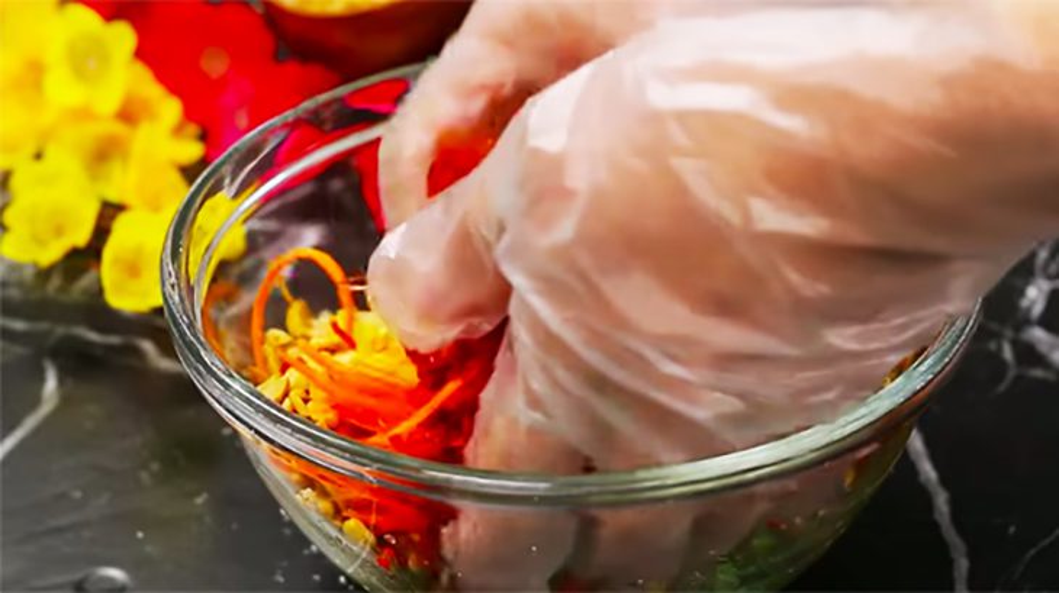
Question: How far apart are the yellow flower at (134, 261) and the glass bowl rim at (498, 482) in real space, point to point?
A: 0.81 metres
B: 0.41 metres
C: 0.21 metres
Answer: C

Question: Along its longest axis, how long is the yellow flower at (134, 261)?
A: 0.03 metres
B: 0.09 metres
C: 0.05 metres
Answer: A

